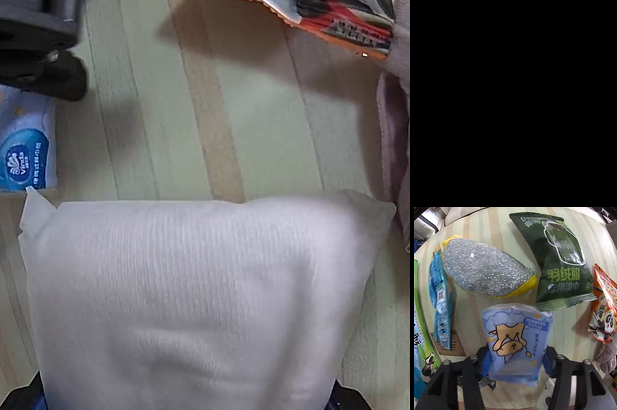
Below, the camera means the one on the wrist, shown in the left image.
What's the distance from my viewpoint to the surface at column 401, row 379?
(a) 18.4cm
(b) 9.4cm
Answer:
b
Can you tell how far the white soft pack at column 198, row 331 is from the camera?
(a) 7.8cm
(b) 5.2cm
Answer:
a
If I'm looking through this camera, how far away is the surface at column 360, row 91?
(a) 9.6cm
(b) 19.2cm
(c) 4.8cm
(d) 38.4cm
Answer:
a
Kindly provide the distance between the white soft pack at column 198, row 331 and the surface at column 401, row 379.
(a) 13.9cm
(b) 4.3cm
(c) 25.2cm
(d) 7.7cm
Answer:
d
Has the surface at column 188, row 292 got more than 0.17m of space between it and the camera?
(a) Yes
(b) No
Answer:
b
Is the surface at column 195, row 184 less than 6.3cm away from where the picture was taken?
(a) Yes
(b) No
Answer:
b
